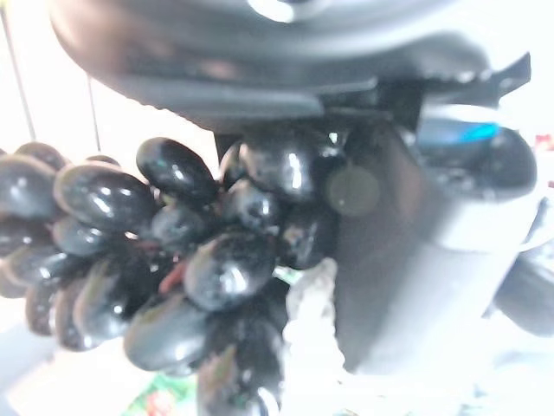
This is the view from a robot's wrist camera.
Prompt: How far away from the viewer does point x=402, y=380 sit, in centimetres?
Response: 9 centimetres

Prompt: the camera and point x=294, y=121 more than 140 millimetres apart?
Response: no

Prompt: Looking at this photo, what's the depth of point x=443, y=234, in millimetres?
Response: 55 millimetres

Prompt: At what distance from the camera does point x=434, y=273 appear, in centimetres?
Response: 6 centimetres

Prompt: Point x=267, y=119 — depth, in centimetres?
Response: 7 centimetres

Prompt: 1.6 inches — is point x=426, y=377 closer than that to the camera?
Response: no

